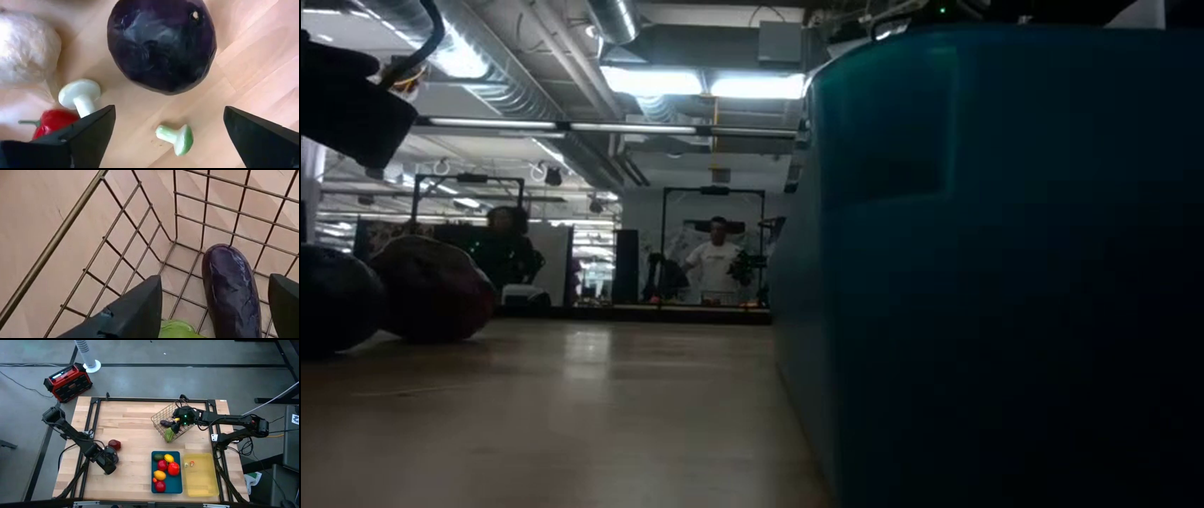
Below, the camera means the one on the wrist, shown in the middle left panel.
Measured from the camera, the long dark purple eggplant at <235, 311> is 18 centimetres away.
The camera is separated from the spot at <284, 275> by 23 centimetres.
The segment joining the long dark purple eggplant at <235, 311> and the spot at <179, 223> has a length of 12 centimetres.
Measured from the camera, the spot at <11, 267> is 30 centimetres away.
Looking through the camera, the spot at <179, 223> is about 28 centimetres away.
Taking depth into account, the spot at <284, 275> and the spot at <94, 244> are 20 centimetres apart.
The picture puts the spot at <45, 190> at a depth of 33 centimetres.
